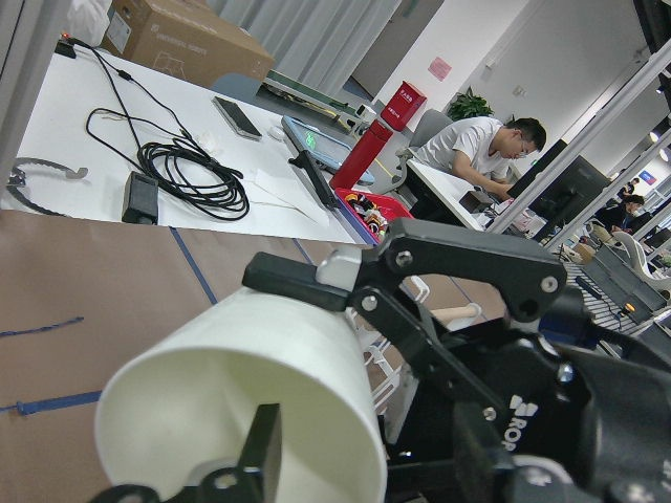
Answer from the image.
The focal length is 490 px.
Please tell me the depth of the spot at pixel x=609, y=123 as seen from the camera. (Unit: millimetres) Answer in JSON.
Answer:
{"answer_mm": 1163}
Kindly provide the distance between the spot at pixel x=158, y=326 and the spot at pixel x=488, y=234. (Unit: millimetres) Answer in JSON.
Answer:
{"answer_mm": 441}
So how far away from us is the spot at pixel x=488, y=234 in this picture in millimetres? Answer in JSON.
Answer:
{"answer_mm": 178}
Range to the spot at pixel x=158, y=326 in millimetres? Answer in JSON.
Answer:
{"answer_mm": 531}
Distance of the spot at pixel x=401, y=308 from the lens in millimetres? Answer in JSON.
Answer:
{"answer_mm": 165}
